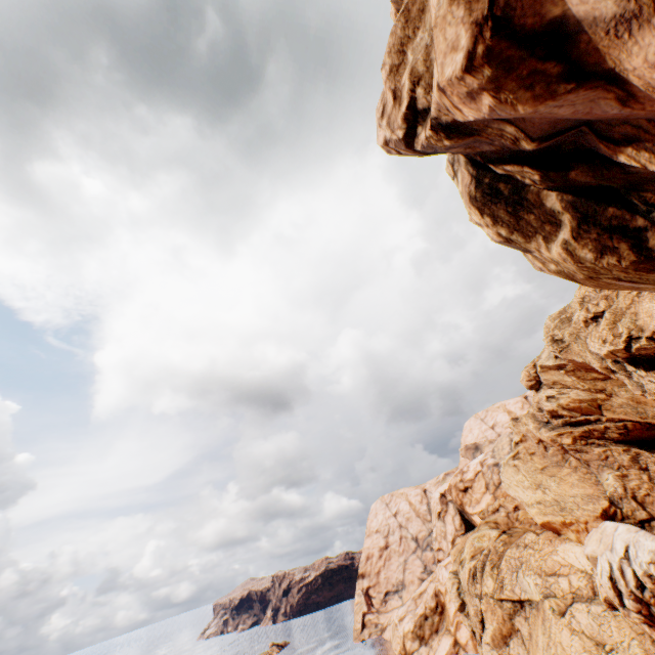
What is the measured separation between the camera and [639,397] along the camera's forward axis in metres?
29.7

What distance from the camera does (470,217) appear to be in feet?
36.7

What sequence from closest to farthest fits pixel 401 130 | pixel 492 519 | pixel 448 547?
pixel 401 130
pixel 492 519
pixel 448 547

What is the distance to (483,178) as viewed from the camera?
28.8ft

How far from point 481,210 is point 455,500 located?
78.4 metres

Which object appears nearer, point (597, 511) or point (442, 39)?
point (442, 39)

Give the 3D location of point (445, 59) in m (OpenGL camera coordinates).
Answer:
(1.56, 3.52, -4.31)

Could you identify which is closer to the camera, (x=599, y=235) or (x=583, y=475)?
(x=599, y=235)

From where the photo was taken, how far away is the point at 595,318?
2341 cm

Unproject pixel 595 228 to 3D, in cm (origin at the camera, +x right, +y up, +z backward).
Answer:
(565, 208, -691)

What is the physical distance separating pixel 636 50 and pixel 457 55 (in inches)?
75.3

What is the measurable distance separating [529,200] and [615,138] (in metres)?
3.42

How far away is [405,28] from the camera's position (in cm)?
714

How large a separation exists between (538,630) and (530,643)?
260cm

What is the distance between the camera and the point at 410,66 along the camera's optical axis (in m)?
7.03

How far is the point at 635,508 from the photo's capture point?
116 ft

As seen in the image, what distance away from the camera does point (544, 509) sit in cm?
4531

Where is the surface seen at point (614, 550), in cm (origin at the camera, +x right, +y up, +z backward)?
(2898, -2247, -3306)

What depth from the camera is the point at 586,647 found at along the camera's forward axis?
33844mm

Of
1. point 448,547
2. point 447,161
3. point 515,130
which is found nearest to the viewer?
point 515,130

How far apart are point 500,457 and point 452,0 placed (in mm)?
78078

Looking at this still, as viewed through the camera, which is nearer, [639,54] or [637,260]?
[639,54]

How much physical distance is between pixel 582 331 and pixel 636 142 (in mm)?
30322
